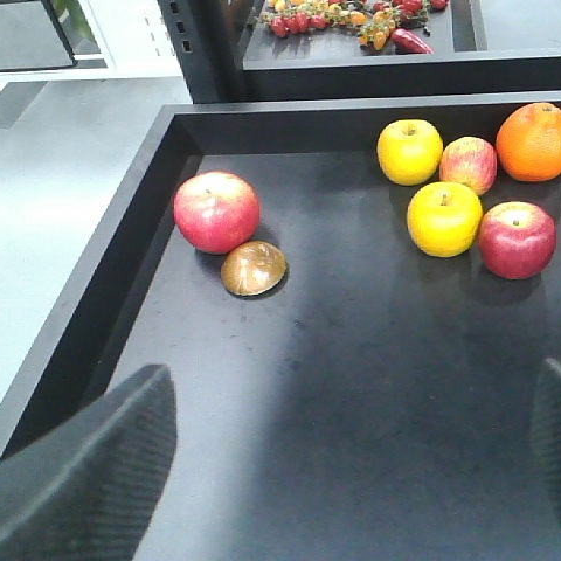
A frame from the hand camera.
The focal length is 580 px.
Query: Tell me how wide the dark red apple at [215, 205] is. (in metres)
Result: 0.090 metres.
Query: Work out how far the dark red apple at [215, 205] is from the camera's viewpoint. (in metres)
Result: 0.620 metres.
